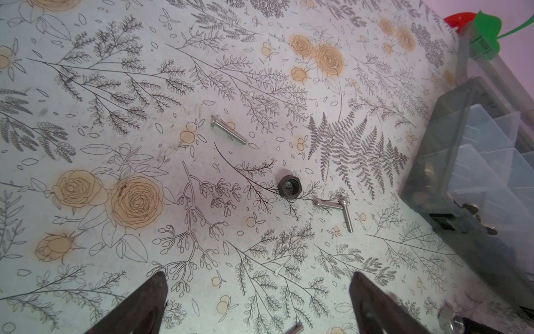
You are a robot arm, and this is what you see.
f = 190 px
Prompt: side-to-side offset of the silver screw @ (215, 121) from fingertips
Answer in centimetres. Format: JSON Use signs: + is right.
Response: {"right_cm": -4.4}

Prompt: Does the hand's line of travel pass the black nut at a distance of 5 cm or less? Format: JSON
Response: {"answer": true}

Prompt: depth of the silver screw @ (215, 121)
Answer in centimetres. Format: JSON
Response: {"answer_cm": 18.0}

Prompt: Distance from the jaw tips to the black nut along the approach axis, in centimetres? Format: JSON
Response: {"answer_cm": 10.2}

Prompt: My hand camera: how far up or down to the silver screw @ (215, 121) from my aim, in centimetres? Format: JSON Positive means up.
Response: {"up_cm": 4.8}

